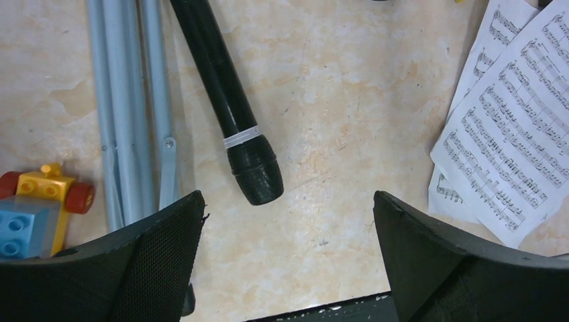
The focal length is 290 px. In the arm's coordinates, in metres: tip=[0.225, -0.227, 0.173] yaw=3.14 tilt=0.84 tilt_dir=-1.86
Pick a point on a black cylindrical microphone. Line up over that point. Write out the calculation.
Black cylindrical microphone: at (255, 170)
Spot straight below the gripper: (250, 172)
Offset right in the image ≈ 0.005 m
Offset up in the image ≈ 0.001 m
Image right, in the arm's axes = (cos(yaw), sin(yaw)) = (cos(3.14), sin(3.14)) = (-1.000, 0.002)
Image up, in the arm's axes = (-sin(yaw), cos(yaw)) = (-0.002, -1.000)
Move = offset right × image right + offset up × image up = 0.005 × (-1.000, 0.002) + 0.001 × (-0.002, -1.000) = (-0.005, -0.001) m
New position = tip + move = (0.225, -0.227) + (-0.005, -0.001) = (0.220, -0.228) m
Length of the move = √((-0.005)² + (-0.001)²) = 0.005 m
Lined up before the move (within 0.02 m)? 0.005 < 0.02, so yes
